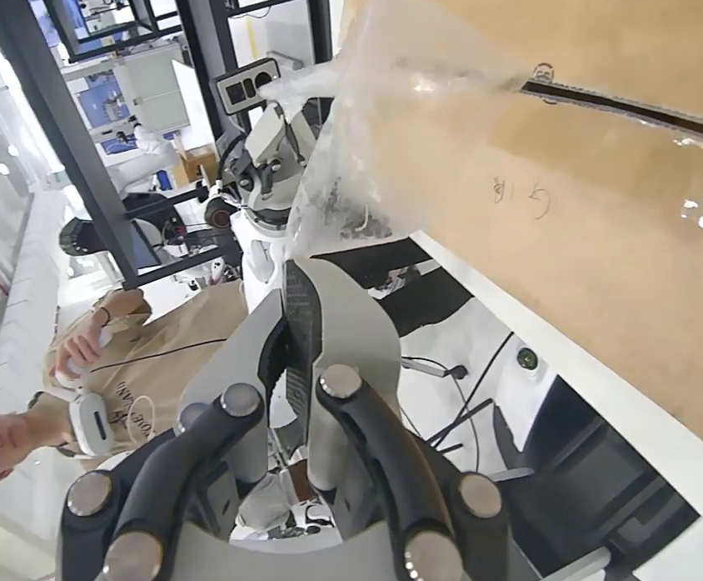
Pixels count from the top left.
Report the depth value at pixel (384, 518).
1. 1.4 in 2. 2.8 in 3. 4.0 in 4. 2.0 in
2
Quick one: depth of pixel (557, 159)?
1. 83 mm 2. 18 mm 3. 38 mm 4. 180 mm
4
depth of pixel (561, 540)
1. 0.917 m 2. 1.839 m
1
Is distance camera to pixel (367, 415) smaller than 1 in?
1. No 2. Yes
1
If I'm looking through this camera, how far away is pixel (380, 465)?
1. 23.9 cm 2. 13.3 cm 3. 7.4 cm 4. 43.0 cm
3
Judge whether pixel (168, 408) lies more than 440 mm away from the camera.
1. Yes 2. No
1
